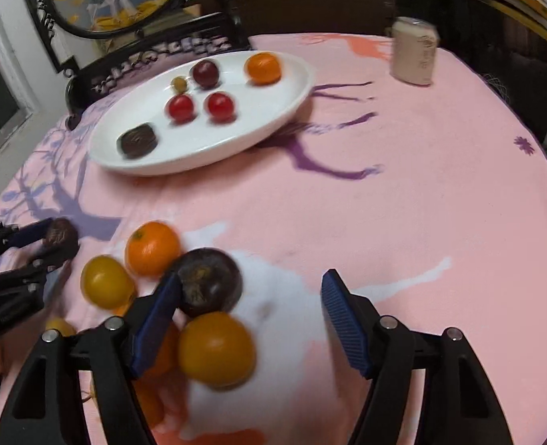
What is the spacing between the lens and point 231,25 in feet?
1.082

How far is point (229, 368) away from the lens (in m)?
0.089

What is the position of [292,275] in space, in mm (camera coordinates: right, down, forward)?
(11, 30, 139)

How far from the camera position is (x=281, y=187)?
177 mm

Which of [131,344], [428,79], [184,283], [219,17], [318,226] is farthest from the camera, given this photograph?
[219,17]

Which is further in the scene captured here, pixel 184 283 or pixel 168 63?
pixel 168 63

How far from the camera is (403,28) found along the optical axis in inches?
8.05

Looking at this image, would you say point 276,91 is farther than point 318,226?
Yes

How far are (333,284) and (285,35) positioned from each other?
0.530 metres

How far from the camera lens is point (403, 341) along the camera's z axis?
0.218ft

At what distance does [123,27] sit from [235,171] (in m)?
0.397

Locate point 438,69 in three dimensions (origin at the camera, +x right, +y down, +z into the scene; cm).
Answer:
(29.1, -25.3, 28.8)

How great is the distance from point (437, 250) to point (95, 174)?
1.067 feet

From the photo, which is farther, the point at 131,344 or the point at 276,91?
the point at 276,91

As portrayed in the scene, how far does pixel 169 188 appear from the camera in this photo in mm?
188

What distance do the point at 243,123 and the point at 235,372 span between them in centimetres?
20.5

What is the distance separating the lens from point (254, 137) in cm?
17.0

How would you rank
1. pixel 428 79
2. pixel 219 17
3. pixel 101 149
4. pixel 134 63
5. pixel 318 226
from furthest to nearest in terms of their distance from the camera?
pixel 134 63 → pixel 219 17 → pixel 428 79 → pixel 101 149 → pixel 318 226

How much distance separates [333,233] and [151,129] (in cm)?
18.7

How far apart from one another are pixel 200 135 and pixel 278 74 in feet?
0.410

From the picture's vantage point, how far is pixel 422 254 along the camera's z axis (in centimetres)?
13.2

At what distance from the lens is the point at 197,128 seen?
0.745ft

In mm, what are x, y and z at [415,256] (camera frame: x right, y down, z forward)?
(87, 21, 132)
